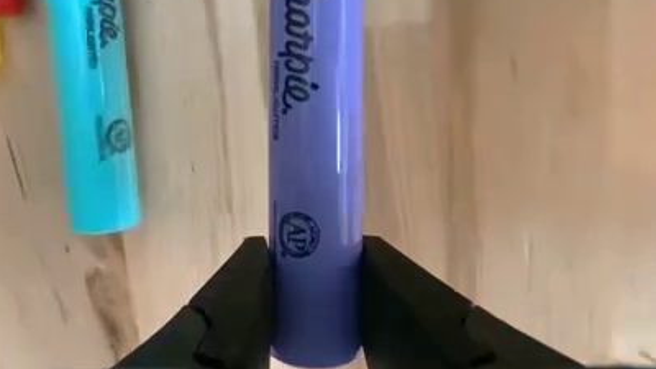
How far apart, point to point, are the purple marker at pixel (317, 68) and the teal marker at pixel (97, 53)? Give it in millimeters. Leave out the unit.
63
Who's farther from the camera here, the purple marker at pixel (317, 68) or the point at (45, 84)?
point at (45, 84)
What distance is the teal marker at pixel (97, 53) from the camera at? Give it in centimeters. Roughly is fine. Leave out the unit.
12
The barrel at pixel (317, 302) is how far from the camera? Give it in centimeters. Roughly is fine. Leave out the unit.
9
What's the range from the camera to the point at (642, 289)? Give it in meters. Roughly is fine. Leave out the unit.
0.16
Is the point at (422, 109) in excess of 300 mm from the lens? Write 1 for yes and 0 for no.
0
